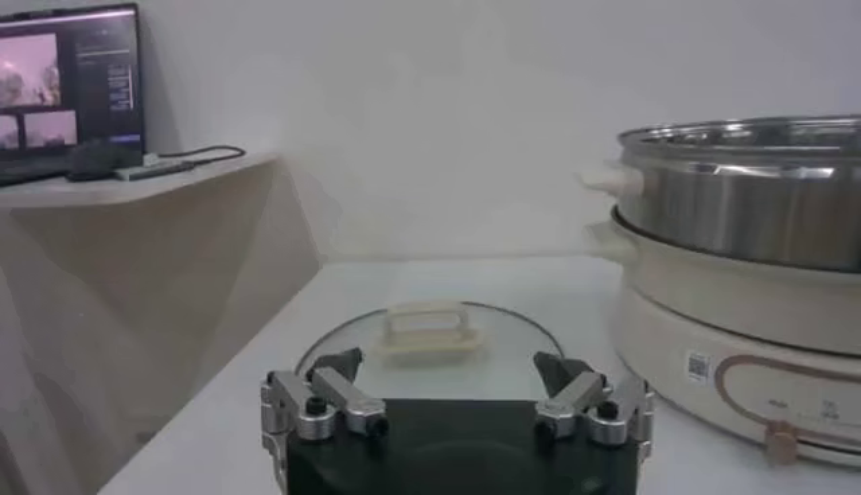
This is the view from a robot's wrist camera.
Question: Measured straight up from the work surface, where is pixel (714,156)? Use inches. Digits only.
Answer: 8.5

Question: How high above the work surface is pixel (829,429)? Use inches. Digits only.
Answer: 1.5

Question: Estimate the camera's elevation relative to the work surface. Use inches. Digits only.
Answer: 11.0

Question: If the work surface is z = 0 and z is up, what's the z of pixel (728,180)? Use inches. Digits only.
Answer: 7.9

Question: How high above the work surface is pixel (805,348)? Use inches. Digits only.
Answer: 3.7

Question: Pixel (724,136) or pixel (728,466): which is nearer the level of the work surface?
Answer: pixel (728,466)

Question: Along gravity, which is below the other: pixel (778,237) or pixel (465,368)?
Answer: pixel (465,368)

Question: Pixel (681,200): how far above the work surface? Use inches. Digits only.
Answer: 7.2

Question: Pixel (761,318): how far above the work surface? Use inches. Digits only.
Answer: 4.3

